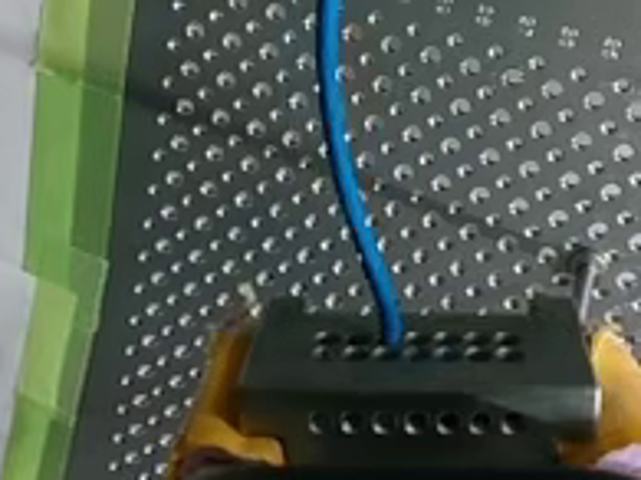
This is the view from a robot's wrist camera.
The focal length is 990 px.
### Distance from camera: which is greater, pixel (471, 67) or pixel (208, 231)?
Pixel (208, 231)

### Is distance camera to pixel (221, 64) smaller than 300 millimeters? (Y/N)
N

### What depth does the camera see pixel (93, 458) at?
About 615 millimeters

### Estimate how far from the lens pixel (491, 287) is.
About 495 millimeters

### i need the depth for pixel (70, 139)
About 547 millimeters

